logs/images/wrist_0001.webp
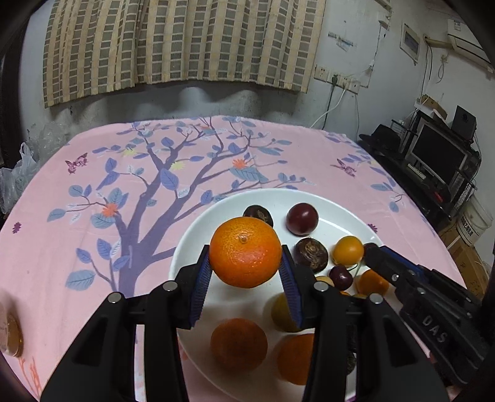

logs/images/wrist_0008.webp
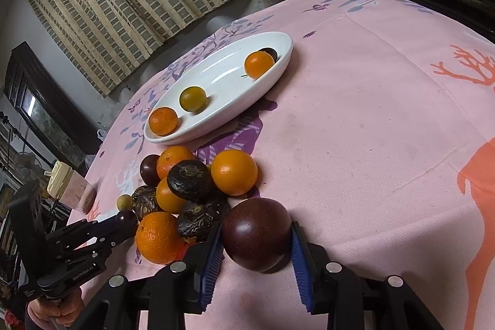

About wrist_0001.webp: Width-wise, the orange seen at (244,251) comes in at 4.1 centimeters.
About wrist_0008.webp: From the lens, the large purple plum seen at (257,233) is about 9.8 centimeters away.
